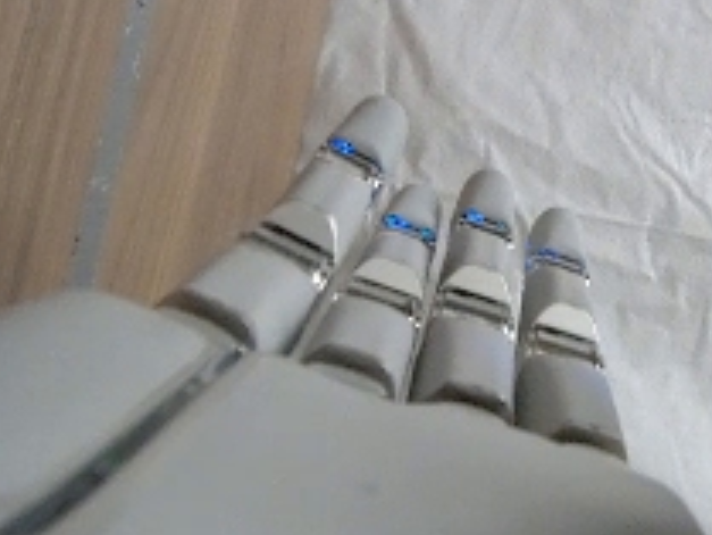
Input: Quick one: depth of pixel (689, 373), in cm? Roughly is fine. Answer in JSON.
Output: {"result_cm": 51}
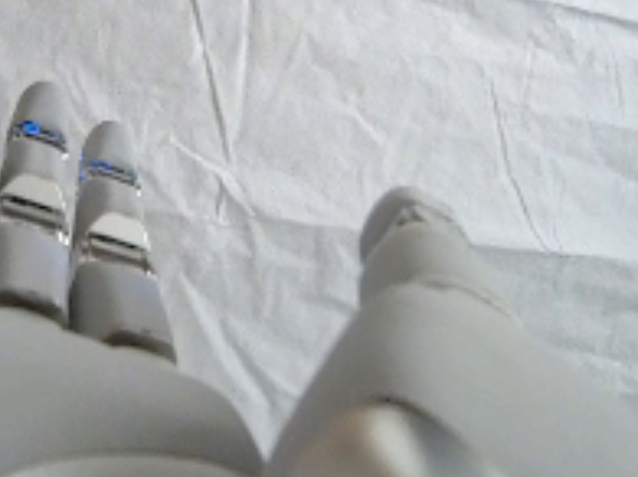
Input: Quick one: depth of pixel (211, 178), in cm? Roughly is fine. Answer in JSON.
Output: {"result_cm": 55}
